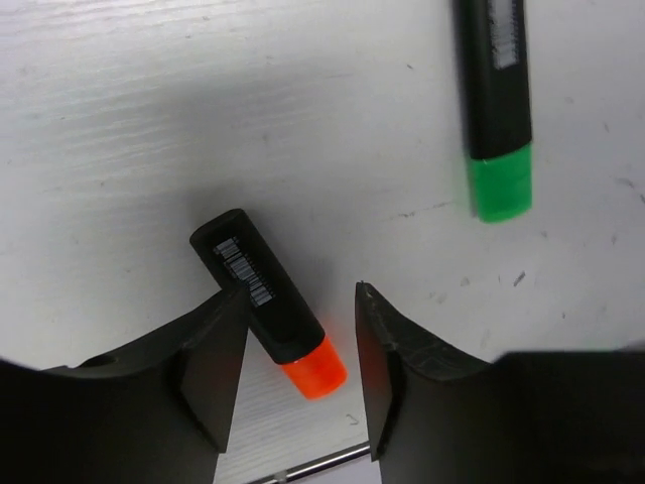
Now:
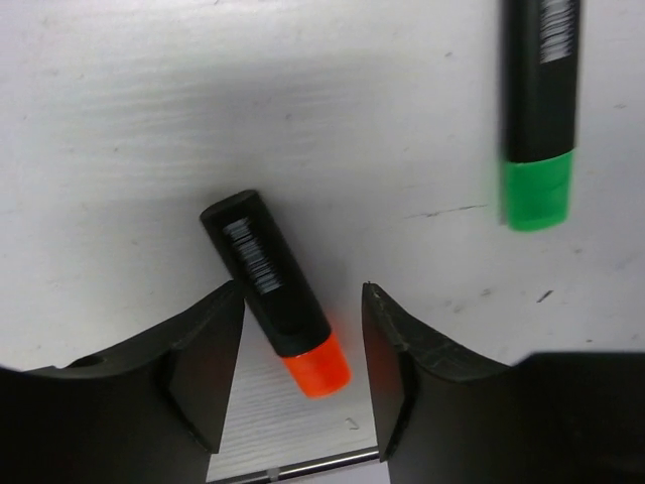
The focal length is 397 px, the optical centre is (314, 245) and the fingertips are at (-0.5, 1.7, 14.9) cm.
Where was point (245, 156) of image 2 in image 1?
[228, 177]
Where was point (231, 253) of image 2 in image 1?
[223, 271]
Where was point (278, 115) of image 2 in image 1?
[255, 136]
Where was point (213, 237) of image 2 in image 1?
[204, 258]
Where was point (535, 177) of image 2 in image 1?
[500, 171]
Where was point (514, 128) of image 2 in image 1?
[475, 128]
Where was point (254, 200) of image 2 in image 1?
[241, 218]
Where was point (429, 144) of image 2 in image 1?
[400, 148]
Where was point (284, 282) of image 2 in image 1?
[276, 293]
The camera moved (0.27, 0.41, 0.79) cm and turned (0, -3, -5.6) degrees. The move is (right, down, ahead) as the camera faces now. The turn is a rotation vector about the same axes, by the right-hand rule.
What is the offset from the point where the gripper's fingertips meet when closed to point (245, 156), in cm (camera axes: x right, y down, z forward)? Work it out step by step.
Same point in image 1: (228, 177)
Lens distortion: small
Corrected for the turn = (228, 177) rotated by (0, 3, 5.6) degrees = (256, 171)
Disparity in y = 171 - 156 = 15 px
Pixels from centre = 171 - 245 = -74 px
Depth = (focal length · move down - pixels from centre · move ahead) / disparity = (397 · 0.41 - (-74) · 0.79) / 15 = (162.77 - (-58.46)) / 15 = 221.23 / 15 = 14.7 cm
Right of the camera = (x - centre x) · depth / focal length = (245 - 314) · 14.7 / 397 = -2.6 cm
Down from the camera = (y - centre y) · depth / focal length = (156 - 245) · 14.7 / 397 = -3.3 cm
Offset = (right, down, depth) - fingertips = (-2.6, -3.3, 14.7) - (-0.5, 1.7, 14.9) = (-2.1, -5.0, -0.2) cm
Is that point where the fingertips would close? no
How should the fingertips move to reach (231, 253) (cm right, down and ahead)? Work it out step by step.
Same point in image 1: (223, 271)
Lens distortion: small, but the point shifts too little to triangulate reliably
Estimated depth ≈ 14.9 cm
Right of the camera = (x - centre x) · depth / focal length = (231 - 314) · 14.9 / 397 = -3.1 cm
Down from the camera = (y - centre y) · depth / focal length = (253 - 245) · 14.9 / 397 = 0.3 cm
Offset = (right, down, depth) - fingertips = (-3.1, 0.3, 14.9) - (-0.5, 1.7, 14.9) = (-2.6, -1.4, 0.0) cm
Is that point where the fingertips would close? maybe
